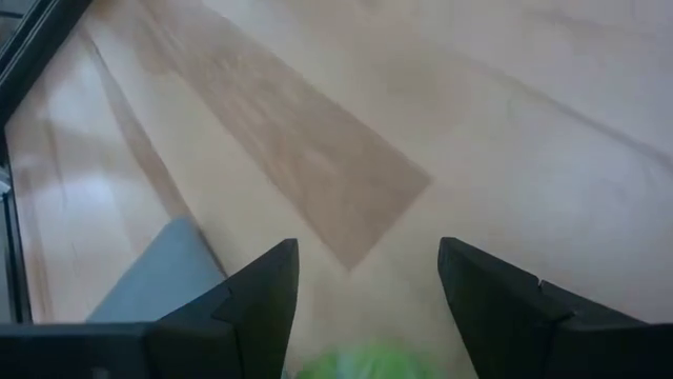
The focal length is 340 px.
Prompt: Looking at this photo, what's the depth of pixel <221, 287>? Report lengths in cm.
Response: It's about 7.1cm away.

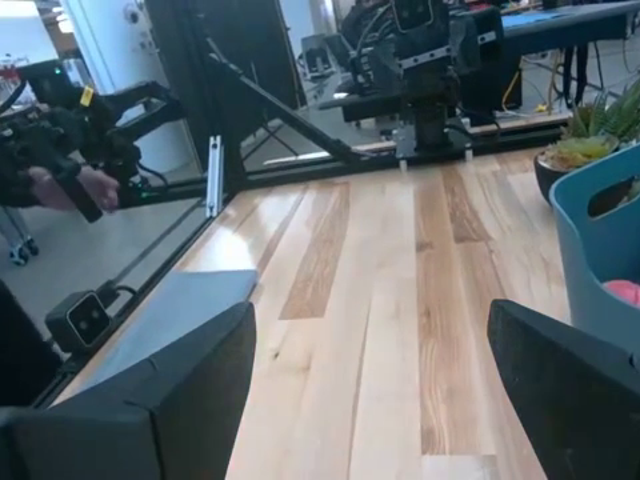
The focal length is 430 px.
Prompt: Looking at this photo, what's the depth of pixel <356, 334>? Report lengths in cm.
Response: It's about 37.8cm away.

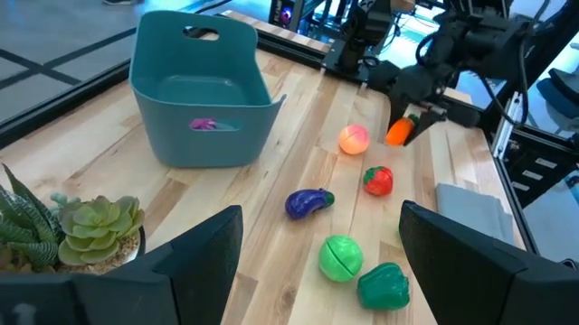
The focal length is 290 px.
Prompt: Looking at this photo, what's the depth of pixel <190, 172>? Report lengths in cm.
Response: It's about 40.8cm away.

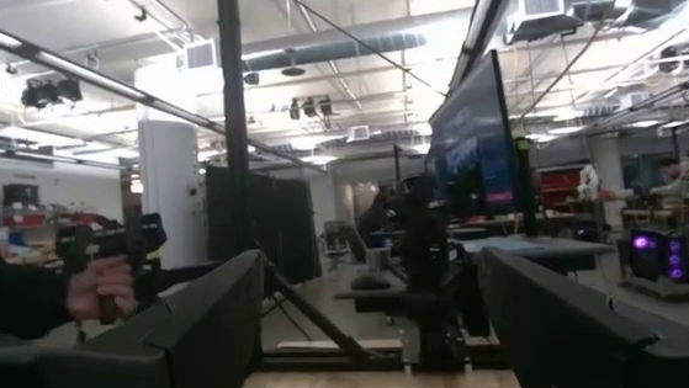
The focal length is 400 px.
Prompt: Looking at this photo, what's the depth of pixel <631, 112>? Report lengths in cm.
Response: It's about 501.6cm away.

